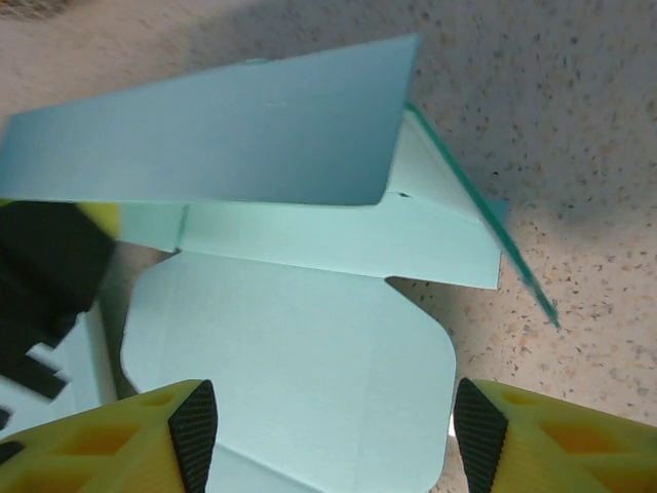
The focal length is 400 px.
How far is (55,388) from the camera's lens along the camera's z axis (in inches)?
6.25

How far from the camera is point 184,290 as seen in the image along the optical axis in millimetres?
255

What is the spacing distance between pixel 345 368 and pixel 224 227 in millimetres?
110

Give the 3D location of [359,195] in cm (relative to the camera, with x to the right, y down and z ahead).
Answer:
(0.5, -1.0, 7.3)

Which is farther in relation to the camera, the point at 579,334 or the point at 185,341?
the point at 185,341

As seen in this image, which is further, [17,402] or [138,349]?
[17,402]

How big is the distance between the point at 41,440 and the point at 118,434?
0.011 metres

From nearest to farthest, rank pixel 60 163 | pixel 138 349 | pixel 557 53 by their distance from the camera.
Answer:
pixel 60 163
pixel 557 53
pixel 138 349

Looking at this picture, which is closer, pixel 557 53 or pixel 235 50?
pixel 557 53

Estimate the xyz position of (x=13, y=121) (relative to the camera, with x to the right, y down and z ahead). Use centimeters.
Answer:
(-13.5, -5.5, 17.0)

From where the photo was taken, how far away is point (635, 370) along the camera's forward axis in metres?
0.155

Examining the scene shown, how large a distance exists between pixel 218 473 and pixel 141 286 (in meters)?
0.131

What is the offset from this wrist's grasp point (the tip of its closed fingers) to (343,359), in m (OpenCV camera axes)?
(0.005, 0.019, 0.104)

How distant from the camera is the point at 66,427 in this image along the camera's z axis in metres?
0.067

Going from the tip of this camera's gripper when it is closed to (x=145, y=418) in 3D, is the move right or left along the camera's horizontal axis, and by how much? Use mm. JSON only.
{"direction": "left", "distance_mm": 34}

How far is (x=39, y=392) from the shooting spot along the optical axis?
6.03 inches

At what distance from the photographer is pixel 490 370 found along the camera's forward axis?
0.182m

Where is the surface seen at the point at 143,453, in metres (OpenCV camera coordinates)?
(-0.028, 0.031, 0.060)

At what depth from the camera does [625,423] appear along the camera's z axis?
0.221 feet

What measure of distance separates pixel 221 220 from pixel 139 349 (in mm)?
108

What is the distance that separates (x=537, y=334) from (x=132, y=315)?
24.7 centimetres

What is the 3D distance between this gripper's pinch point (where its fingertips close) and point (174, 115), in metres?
0.085

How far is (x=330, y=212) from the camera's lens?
20.6 cm

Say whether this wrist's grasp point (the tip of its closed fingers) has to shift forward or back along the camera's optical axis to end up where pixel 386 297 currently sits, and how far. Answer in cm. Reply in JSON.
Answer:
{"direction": "forward", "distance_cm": 9.6}

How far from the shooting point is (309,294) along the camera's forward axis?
210 millimetres

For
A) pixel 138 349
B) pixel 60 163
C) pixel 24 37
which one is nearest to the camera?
pixel 60 163

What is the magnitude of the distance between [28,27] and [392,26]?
0.359 m
